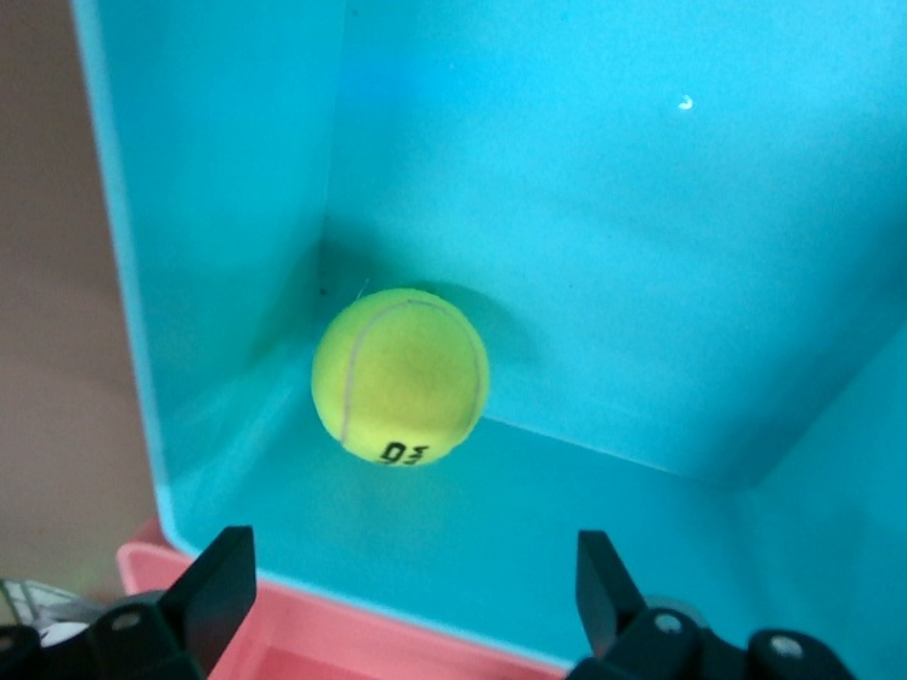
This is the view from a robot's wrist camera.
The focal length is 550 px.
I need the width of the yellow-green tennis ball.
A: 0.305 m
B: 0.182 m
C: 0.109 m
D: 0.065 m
D: 0.065 m
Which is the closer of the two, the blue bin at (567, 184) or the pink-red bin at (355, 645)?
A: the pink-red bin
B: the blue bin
B: the blue bin
